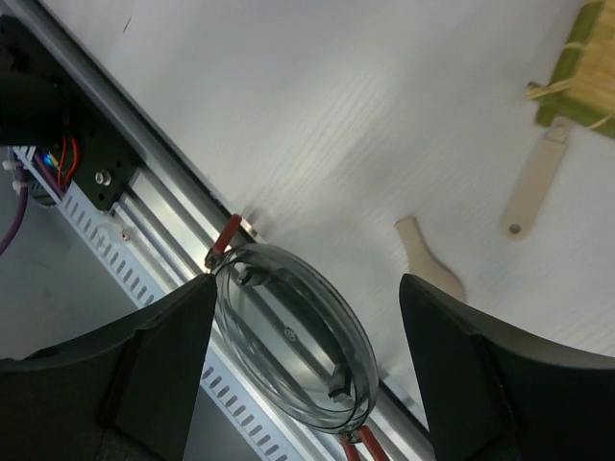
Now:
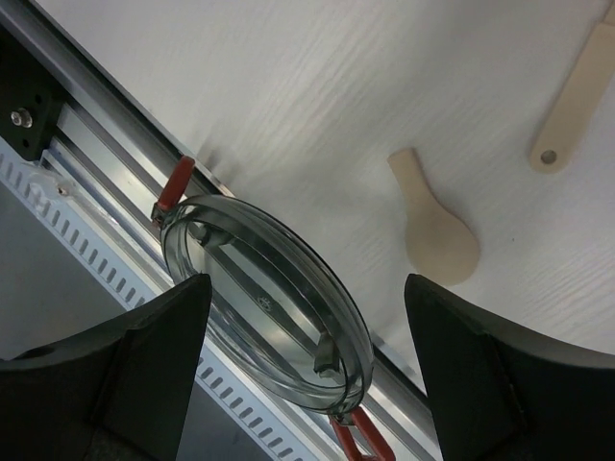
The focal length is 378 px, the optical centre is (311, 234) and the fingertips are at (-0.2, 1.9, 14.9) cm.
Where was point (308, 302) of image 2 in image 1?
[332, 331]
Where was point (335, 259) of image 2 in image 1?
[352, 301]
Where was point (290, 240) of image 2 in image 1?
[320, 283]
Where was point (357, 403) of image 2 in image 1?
[365, 422]
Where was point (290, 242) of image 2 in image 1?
[320, 284]
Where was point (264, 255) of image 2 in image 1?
[298, 291]
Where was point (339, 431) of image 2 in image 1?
[348, 450]
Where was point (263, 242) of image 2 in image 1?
[297, 280]
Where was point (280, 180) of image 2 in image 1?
[308, 236]
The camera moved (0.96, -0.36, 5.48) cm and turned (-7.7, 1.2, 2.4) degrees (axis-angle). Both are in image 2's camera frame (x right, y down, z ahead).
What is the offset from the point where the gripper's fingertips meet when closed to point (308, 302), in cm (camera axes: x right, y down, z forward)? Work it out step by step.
Match in image 1: (332, 331)
Lens distortion: small
With the camera's turn undone = (332, 331) rotated by (7.7, -1.2, -2.4) degrees = (327, 278)
Parallax in y = 278 − 302 = -24 px
Pixels from centre = 278 − 234 = 44 px
Depth = (focal length × move down − pixels from centre × move ahead) / parallax = (378 × (-0.36) − 44 × 5.48) / (-24) = (-136.08 − 241.12) / (-24) = -377.2 / (-24) = 15.7 cm
Right of the camera = (x − centre x) × depth / focal length = (308 − 311) × 15.7 / 378 = -0.1 cm
Down from the camera = (y − centre y) × depth / focal length = (302 − 234) × 15.7 / 378 = 2.8 cm
Offset = (right, down, depth) − fingertips = (-0.1, 2.8, 15.7) − (-0.2, 1.9, 14.9) = (0.1, 0.9, 0.8) cm
Would the fingertips close on that exact spot? maybe
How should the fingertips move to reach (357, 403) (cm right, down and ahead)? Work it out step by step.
Match in image 1: (365, 422)
Lens distortion: small
With the camera's turn undone = (365, 422) rotated by (7.7, -1.2, -2.4) degrees = (361, 360)
Parallax in y = 360 − 403 = -43 px
Pixels from centre = 360 − 234 = 126 px
Depth = (focal length × move down − pixels from centre × move ahead) / parallax = (378 × (-0.36) − 126 × 5.48) / (-43) = (-136.08 − 690.48) / (-43) = -826.56 / (-43) = 19.2 cm
Right of the camera = (x − centre x) × depth / focal length = (357 − 311) × 19.2 / 378 = 2.3 cm
Down from the camera = (y − centre y) × depth / focal length = (403 − 234) × 19.2 / 378 = 8.6 cm
Offset = (right, down, depth) − fingertips = (2.3, 8.6, 19.2) − (-0.2, 1.9, 14.9) = (2.5, 6.7, 4.3) cm
Would the fingertips close on that exact spot? no
